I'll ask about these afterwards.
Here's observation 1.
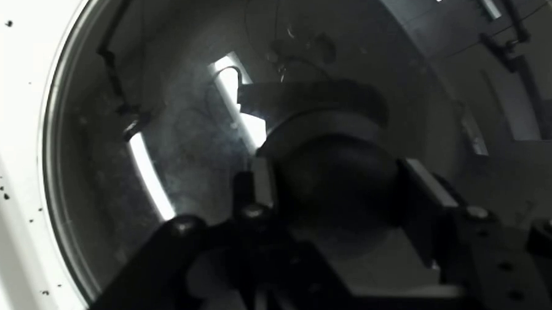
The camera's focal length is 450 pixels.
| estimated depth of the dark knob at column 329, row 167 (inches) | 6.0 |
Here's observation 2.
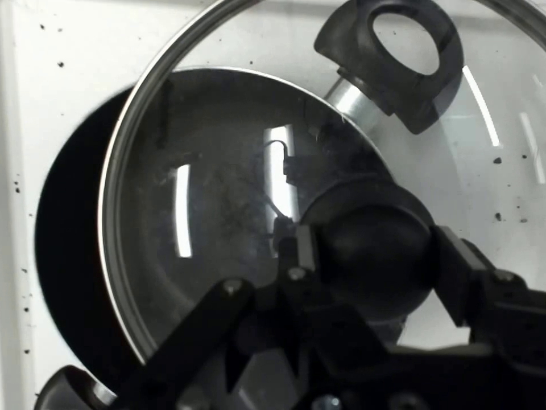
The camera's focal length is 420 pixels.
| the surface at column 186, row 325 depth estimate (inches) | 4.1 |
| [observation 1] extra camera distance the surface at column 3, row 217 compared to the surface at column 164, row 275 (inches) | 8.6 |
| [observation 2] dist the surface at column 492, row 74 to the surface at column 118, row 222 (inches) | 11.4 |
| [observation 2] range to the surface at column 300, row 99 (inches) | 8.0 |
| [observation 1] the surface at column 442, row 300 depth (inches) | 3.9 |
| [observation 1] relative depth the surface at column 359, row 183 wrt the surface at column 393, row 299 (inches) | 2.2 |
